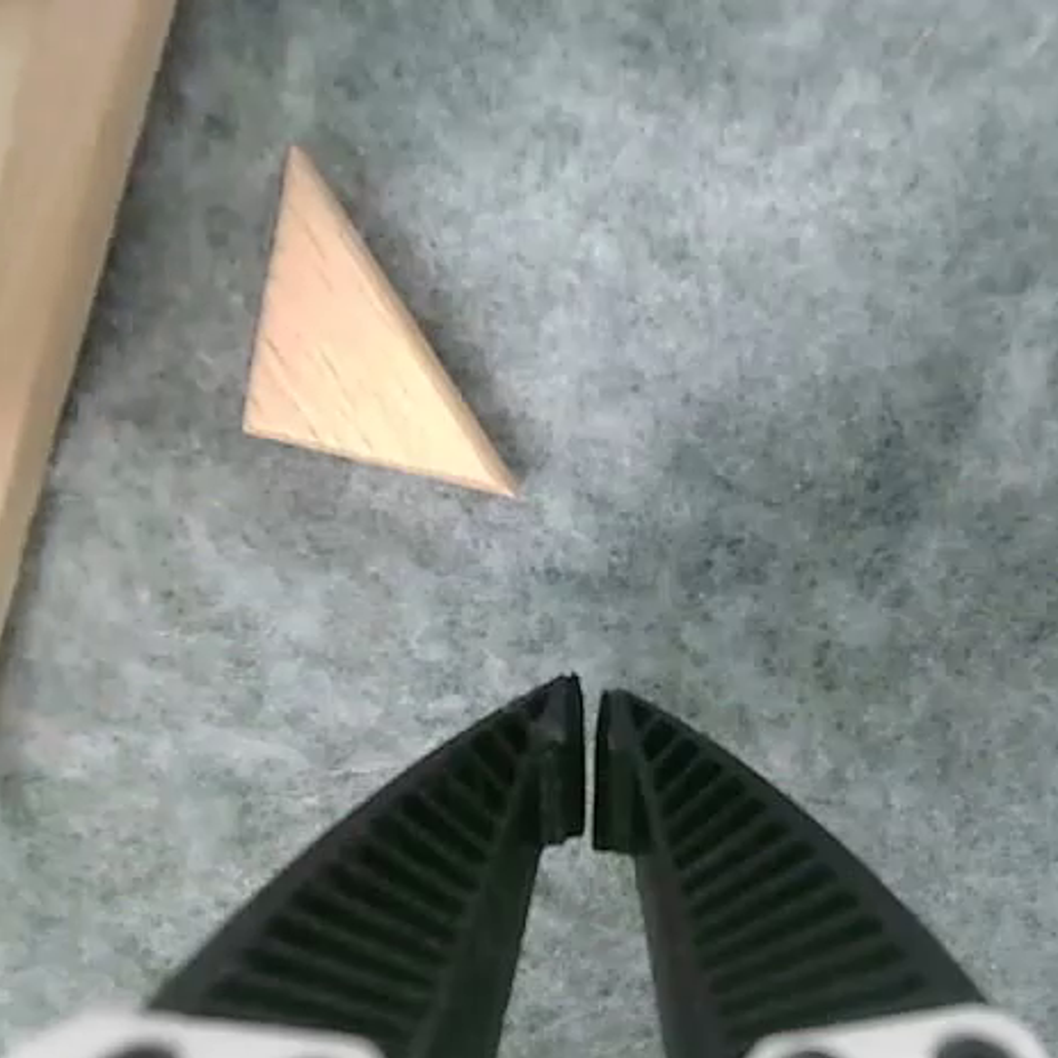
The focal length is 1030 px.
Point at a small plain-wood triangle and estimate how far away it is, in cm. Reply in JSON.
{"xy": [359, 353], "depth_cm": 12.7}
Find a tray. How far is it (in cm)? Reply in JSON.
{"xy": [7, 300], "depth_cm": 12.4}
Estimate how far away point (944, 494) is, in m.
0.137
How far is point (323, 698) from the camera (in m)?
0.140
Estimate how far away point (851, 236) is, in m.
0.132
